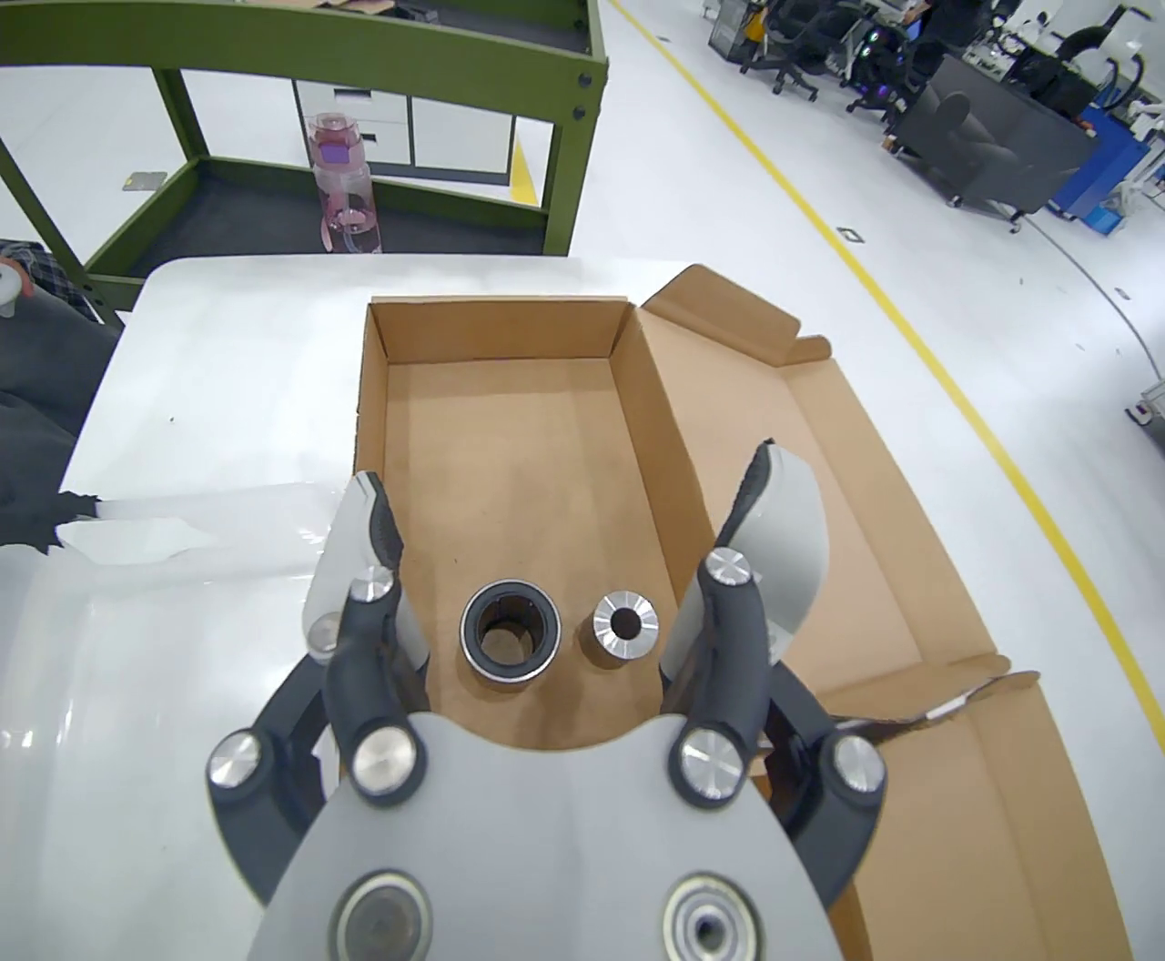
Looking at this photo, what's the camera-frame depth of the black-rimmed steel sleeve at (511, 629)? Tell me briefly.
Close to 27.5cm.
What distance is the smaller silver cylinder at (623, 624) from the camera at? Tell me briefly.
Roughly 25.9cm.
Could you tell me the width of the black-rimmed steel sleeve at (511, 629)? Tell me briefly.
I'd say 5.1cm.
